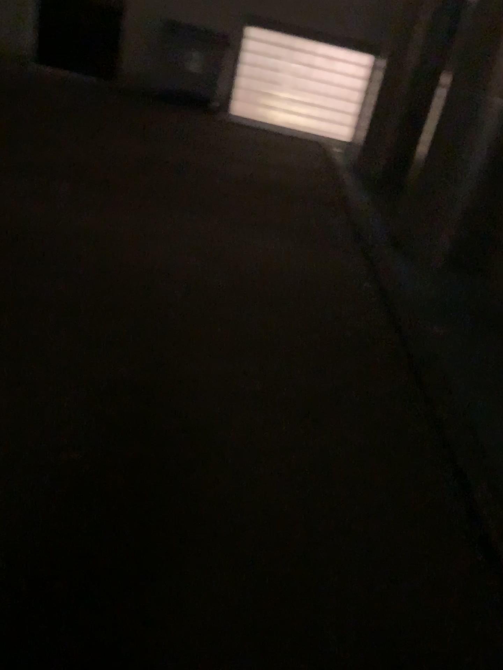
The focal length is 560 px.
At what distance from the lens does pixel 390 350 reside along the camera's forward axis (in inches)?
126

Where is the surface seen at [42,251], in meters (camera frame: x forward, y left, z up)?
(3.60, 1.33, 0.49)

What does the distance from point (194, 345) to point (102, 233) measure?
63.3 inches

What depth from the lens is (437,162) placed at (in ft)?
14.9

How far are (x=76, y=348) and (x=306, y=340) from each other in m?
1.24

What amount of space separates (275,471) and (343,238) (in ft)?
10.5

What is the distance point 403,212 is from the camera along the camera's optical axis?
4.92 meters

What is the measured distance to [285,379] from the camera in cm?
275

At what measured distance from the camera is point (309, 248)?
180 inches

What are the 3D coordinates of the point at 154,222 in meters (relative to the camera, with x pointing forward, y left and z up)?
(4.47, 0.76, 0.84)

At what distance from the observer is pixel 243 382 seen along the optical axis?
267 cm

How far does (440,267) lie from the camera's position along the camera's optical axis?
15.1 ft

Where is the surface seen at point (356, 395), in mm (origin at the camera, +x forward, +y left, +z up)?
(2732, -513, -328)

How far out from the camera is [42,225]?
3.99 metres

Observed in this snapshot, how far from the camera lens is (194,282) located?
3604mm
